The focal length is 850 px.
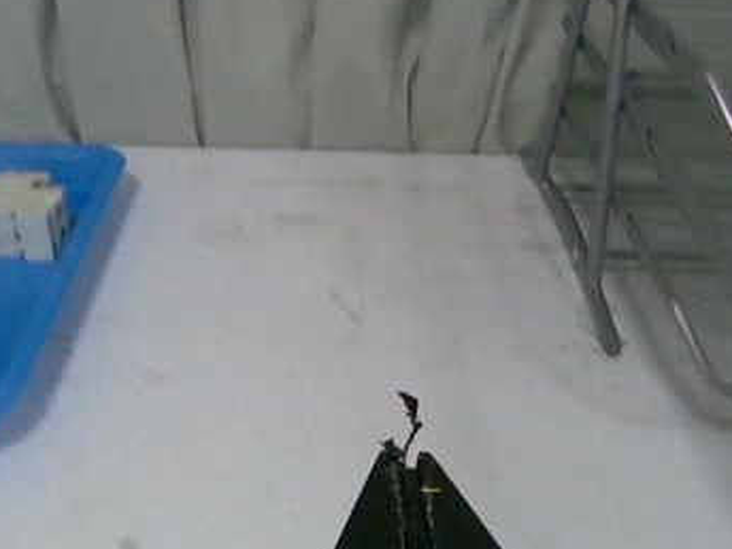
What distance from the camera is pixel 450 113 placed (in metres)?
0.718

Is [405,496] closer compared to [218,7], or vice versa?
[405,496]

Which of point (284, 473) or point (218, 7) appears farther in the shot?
point (218, 7)

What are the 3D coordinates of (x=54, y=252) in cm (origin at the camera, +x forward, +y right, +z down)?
(59.8, -22.4, -1.6)

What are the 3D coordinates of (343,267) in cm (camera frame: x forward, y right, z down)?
(59.0, -1.6, -0.5)

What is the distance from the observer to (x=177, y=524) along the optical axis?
0.398 m

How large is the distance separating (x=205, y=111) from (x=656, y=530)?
47.8 centimetres

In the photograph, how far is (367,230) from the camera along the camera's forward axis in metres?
0.630

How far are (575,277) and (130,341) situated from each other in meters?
0.299

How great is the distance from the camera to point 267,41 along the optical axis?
0.668 m

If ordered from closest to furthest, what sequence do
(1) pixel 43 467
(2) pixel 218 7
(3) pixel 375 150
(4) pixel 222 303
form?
(1) pixel 43 467 < (4) pixel 222 303 < (2) pixel 218 7 < (3) pixel 375 150

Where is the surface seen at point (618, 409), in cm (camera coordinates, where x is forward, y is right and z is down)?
(48.3, 14.0, 7.5)

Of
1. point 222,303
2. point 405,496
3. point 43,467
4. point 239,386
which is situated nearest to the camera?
point 405,496

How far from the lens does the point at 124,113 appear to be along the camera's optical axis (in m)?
0.704

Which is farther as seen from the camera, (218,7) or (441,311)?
(218,7)

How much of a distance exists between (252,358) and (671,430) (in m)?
0.238

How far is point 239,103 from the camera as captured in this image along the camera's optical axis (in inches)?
27.68

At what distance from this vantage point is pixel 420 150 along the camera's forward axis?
741 mm

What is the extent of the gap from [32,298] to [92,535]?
21.8 cm

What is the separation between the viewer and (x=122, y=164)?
0.671 m

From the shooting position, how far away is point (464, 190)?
27.21 inches

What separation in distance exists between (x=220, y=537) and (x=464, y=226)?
12.89 inches

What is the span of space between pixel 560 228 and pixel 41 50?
0.427 m
